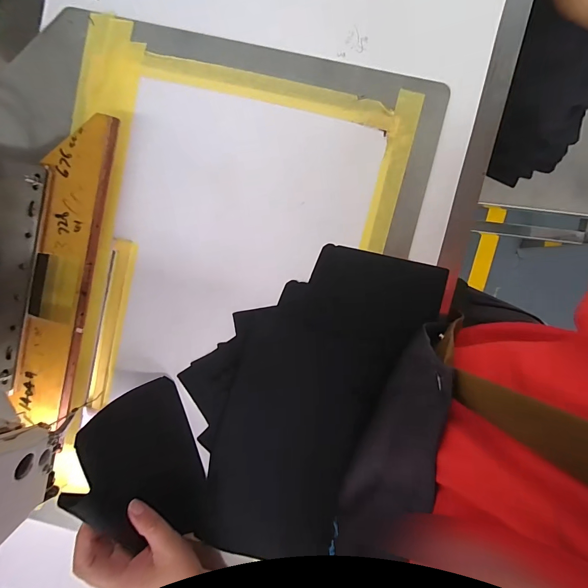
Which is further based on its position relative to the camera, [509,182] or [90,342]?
[509,182]

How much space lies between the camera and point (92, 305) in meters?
0.334

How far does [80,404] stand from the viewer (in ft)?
1.140

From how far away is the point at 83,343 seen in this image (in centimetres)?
33.3

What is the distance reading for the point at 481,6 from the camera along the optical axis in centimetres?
30.4

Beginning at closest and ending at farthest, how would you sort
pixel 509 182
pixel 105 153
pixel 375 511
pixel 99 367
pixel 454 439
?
pixel 454 439
pixel 375 511
pixel 105 153
pixel 99 367
pixel 509 182

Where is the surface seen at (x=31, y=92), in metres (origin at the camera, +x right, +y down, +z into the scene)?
(-0.291, -0.223, 0.368)

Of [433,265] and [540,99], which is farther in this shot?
[540,99]

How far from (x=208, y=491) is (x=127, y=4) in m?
0.503

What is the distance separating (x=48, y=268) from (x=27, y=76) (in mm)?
210

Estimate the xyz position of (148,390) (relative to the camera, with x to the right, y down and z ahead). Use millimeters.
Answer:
(-144, 95, 328)

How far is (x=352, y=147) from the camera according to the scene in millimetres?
323

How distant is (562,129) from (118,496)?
2.488 ft

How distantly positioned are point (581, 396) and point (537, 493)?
5.4 cm

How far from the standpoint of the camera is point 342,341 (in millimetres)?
343

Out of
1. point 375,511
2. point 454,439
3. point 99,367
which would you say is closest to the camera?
point 454,439

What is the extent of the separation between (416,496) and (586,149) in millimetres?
612

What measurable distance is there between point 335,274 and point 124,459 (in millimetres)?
260

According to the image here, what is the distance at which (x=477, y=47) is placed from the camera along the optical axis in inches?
12.15

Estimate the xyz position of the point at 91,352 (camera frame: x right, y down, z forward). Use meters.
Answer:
(-0.211, 0.061, 0.346)

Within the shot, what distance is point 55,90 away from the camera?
1.228ft

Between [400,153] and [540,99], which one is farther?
[540,99]

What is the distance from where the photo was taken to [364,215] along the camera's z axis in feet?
1.076
